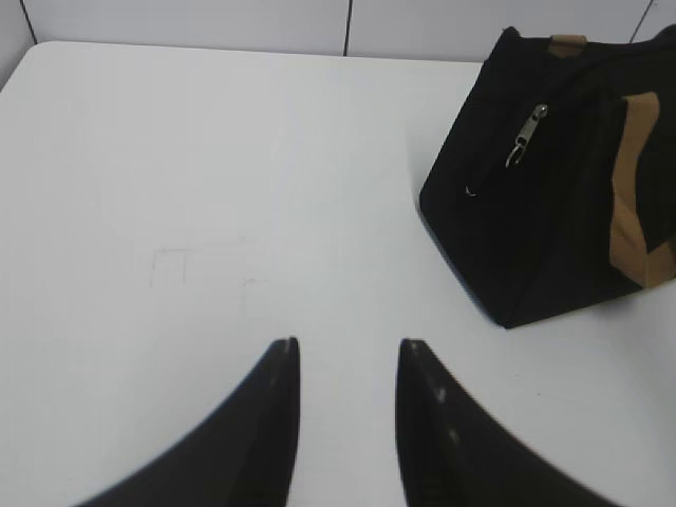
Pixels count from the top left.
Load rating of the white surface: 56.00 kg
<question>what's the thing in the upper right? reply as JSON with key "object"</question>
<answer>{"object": "black fabric bag with tan trim"}</answer>
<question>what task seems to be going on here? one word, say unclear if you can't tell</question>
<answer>Unclear</answer>
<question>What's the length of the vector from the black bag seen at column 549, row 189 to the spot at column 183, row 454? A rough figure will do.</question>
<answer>33 centimetres</answer>
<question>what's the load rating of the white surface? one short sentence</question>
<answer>The white surface is rated for 56.00 kg.</answer>
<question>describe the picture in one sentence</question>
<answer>A black fabric bag with tan trim and a silver zipper pull lies on a plain white surface, with two dark gripper fingers open and empty at the bottom of the frame.</answer>
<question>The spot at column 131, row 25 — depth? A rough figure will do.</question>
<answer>69 centimetres</answer>
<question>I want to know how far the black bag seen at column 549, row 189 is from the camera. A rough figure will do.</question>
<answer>35 centimetres</answer>
